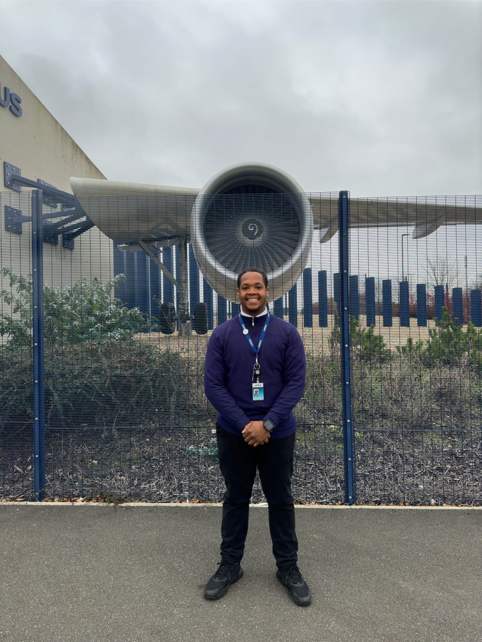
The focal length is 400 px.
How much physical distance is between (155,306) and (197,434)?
109cm

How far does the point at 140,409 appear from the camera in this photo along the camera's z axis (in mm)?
3254

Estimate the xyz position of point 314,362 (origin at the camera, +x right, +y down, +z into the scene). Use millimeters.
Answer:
(598, 336, 3207)

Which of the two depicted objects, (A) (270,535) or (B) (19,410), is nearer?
(A) (270,535)

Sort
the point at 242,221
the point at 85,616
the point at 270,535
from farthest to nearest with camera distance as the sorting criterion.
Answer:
1. the point at 242,221
2. the point at 270,535
3. the point at 85,616

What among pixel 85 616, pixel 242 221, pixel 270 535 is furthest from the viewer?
pixel 242 221

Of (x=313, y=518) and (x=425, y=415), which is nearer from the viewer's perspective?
(x=313, y=518)

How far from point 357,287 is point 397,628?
2.11 m

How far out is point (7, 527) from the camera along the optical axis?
2.84m

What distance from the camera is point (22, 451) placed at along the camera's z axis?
11.3 ft

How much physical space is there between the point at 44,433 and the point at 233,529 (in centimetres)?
187

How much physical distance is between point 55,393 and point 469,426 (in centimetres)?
347

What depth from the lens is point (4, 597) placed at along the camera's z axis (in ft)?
7.03

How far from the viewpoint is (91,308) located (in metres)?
3.30

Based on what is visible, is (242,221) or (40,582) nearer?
(40,582)

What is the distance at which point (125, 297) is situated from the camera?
10.7 feet

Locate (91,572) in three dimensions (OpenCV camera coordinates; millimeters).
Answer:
(-883, 1488, 2348)

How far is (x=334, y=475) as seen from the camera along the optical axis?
3.48m

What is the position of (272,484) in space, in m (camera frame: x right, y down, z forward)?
(0.17, 0.89, 2.16)

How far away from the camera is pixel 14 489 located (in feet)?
11.1

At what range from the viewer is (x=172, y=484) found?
338cm

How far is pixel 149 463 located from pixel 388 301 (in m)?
2.48

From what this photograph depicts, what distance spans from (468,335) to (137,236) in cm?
285
